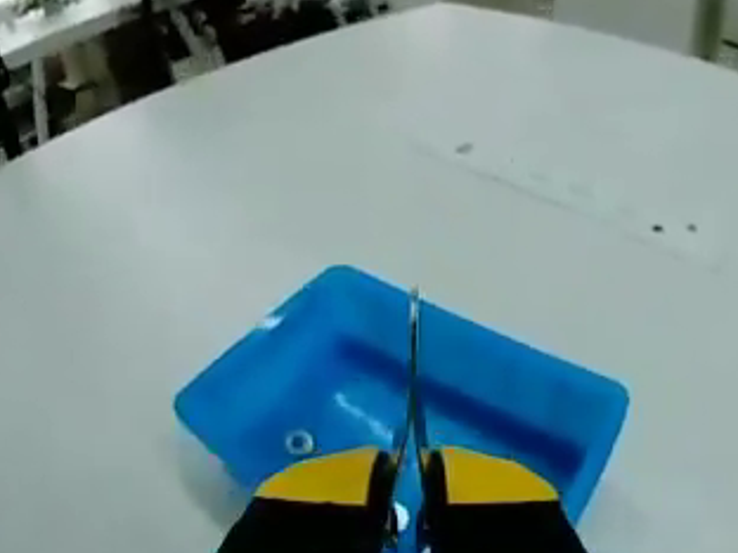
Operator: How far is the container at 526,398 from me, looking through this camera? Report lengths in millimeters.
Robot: Around 229 millimetres
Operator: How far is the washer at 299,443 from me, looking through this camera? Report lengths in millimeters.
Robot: Around 247 millimetres
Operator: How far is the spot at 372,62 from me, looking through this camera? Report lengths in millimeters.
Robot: Around 682 millimetres
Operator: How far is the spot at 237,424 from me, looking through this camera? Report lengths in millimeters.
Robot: Around 238 millimetres
